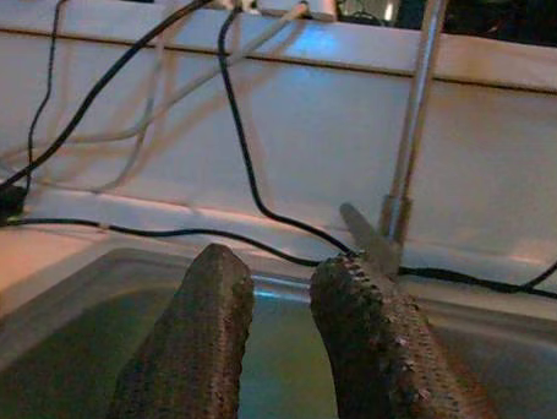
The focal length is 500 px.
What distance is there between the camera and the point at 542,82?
42.8cm

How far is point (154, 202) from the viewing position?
0.507 metres

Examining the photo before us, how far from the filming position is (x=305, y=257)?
0.481 metres

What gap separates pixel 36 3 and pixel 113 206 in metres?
0.210

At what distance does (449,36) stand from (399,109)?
0.071 meters

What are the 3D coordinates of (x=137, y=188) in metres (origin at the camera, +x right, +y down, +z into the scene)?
(-0.150, -0.022, 0.508)

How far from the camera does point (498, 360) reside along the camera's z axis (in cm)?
40.0

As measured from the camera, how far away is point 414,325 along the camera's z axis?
73 mm

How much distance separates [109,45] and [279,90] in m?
0.171

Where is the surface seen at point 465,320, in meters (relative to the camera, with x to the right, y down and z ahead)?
(0.155, 0.093, 0.410)

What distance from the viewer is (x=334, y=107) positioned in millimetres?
457

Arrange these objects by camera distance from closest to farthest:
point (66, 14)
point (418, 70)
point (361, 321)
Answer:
point (361, 321), point (418, 70), point (66, 14)

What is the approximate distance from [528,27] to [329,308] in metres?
0.482

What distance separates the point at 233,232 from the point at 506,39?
316mm

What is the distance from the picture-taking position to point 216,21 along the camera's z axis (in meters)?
0.452

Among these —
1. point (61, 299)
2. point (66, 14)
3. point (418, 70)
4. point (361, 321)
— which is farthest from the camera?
point (66, 14)

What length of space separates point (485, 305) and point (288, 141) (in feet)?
0.765

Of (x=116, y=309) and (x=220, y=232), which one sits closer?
(x=116, y=309)

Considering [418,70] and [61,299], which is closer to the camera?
[61,299]

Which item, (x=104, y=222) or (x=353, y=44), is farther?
(x=104, y=222)

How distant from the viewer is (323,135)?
1.520ft

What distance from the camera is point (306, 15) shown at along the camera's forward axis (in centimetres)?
43.0

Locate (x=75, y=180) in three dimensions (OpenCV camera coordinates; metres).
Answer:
(-0.219, -0.031, 0.513)
